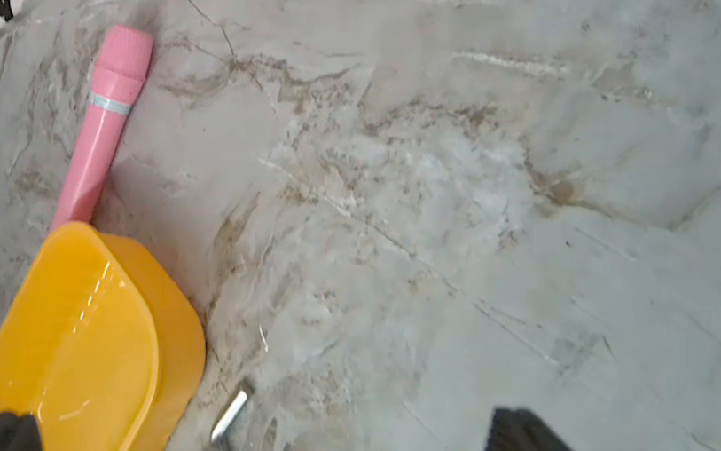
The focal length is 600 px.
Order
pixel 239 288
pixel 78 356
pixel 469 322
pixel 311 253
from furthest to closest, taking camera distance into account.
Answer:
pixel 78 356 → pixel 239 288 → pixel 311 253 → pixel 469 322

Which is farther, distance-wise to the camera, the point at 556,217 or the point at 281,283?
the point at 281,283

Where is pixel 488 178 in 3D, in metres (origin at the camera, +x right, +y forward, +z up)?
(0.071, 0.360, 0.028)

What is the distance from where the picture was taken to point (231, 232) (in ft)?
1.461

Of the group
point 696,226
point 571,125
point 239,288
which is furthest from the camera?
point 239,288

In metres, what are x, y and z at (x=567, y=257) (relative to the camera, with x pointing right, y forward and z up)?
(0.105, 0.341, -0.012)

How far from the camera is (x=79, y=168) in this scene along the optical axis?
49.1 centimetres

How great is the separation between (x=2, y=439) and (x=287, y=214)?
0.341m

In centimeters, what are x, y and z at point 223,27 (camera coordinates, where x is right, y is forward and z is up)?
(-11.3, 45.9, 15.1)

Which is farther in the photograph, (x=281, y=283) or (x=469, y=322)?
(x=281, y=283)

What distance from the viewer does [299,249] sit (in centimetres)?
41.7

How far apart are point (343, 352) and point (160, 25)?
304 millimetres

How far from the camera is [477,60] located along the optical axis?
36.5 centimetres

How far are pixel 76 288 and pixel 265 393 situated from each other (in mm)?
196

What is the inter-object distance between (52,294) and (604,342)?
0.404 meters

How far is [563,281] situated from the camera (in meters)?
0.343

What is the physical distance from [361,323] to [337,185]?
3.24 inches

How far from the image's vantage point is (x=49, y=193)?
0.554m

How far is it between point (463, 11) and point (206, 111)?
0.215m

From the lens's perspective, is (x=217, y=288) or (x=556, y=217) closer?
(x=556, y=217)

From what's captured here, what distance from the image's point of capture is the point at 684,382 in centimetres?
32.0

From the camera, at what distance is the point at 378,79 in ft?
1.292

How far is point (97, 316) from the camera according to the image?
19.87 inches
